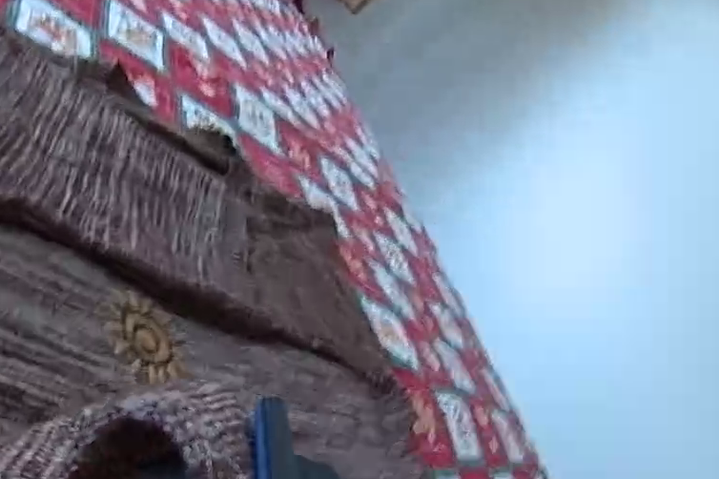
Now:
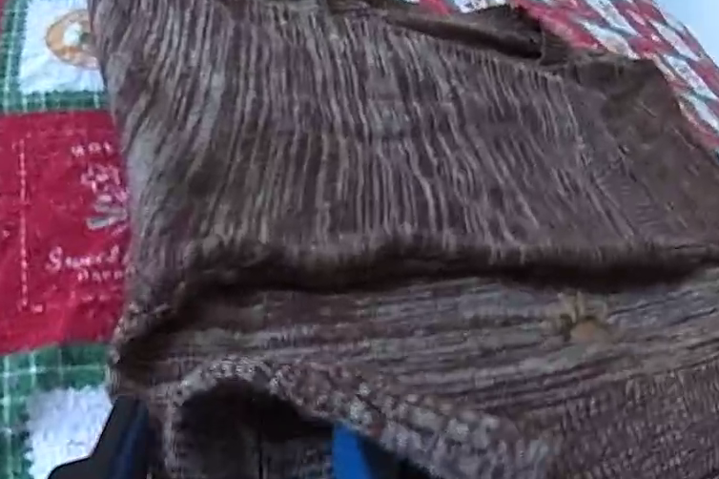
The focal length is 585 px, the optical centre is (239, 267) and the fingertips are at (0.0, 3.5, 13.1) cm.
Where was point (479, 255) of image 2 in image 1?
[74, 233]
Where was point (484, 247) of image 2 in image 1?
[84, 235]
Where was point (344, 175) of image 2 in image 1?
[18, 164]
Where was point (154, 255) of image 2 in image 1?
out of view
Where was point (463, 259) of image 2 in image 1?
[63, 231]
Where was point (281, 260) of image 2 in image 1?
out of view
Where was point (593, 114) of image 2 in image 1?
[238, 219]
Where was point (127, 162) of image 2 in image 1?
out of view
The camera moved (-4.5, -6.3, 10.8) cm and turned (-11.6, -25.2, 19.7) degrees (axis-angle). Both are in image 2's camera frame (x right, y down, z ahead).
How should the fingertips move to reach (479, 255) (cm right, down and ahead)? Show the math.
In image 1: (74, 233)
Lens distortion: too large to triangulate
Estimated depth ≈ 18.4 cm
Right of the camera ≈ 8.0 cm
Down from the camera ≈ -0.4 cm
From the fingertips = (right, down, depth) − fingertips = (8.0, -0.4, 18.4) − (0.0, 3.5, 13.1) = (8.0, -3.9, 5.3) cm
Between the fingers? no
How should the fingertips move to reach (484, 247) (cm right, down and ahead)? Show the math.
In image 1: (84, 235)
Lens distortion: too large to triangulate
Estimated depth ≈ 18.6 cm
Right of the camera ≈ 8.3 cm
Down from the camera ≈ -0.7 cm
From the fingertips = (right, down, depth) − fingertips = (8.3, -0.7, 18.6) − (0.0, 3.5, 13.1) = (8.3, -4.2, 5.5) cm
Between the fingers? no
